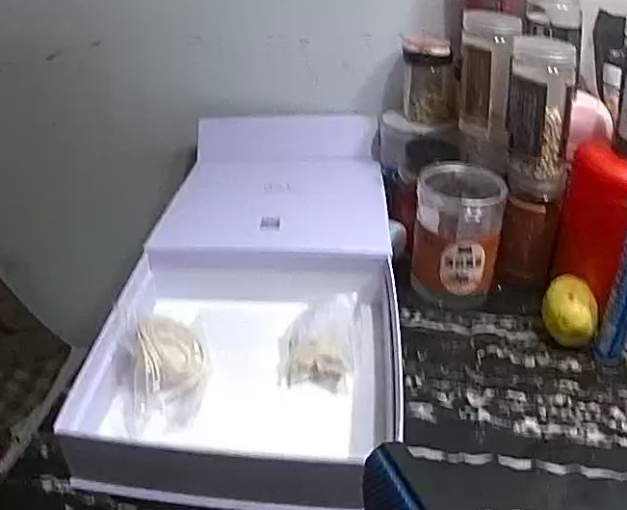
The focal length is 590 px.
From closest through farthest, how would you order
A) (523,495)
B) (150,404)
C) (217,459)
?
(217,459)
(523,495)
(150,404)

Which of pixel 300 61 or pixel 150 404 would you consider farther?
pixel 300 61

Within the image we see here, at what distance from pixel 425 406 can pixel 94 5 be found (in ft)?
2.022

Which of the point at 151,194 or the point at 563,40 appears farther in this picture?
the point at 151,194

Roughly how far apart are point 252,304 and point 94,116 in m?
0.407

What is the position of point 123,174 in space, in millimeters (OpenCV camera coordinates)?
(-269, -117, 812)

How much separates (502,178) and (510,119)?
6.4 centimetres

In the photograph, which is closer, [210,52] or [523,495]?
[523,495]

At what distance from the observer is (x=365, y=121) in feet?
2.335

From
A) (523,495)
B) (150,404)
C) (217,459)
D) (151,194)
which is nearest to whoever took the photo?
(217,459)

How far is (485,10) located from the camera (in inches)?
22.69

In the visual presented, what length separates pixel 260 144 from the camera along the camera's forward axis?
2.355ft

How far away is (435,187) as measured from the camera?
541 millimetres

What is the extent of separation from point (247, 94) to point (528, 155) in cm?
36.7

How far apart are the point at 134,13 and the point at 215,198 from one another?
28.2cm

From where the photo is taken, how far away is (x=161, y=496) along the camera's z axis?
0.368m

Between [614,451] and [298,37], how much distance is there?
1.806ft

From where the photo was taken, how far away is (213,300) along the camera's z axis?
0.549 m

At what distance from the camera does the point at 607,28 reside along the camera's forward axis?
556mm

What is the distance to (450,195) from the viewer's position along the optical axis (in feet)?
1.755

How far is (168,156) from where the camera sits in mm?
788

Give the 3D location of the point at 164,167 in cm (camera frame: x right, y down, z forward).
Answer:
(-20.4, -12.3, 79.7)

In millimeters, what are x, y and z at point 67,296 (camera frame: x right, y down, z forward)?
(-422, 71, 957)
